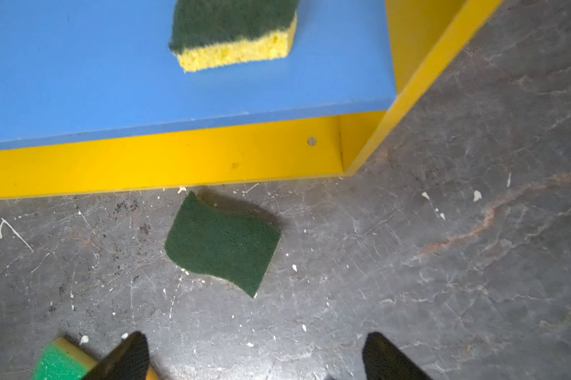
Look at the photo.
In the gripper's frame, the yellow underside located at (270, 47) sits relative to its pointing line, up or down, at 9.9 cm up.
With respect to the gripper tips, the lateral displacement of the dark-green sponge located at (222, 244) is 3.3 cm left.
Only counting the approach direction, the dark-green sponge located at (222, 244) is forward of the fingertip plane by 14.4 cm.
Laterally, the yellow underside located at (270, 47) lies away from the gripper tips by 1.0 cm right.
